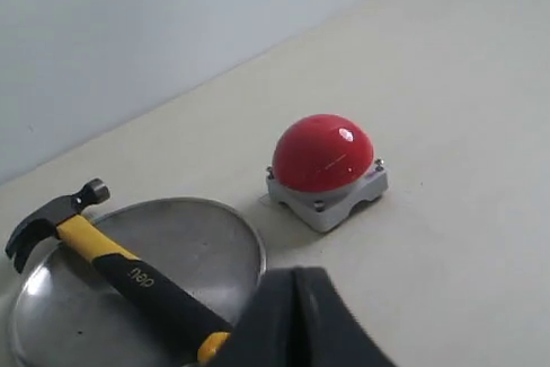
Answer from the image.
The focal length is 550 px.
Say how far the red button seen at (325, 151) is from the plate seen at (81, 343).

About 9.3 inches, straight-line.

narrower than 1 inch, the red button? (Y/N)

N.

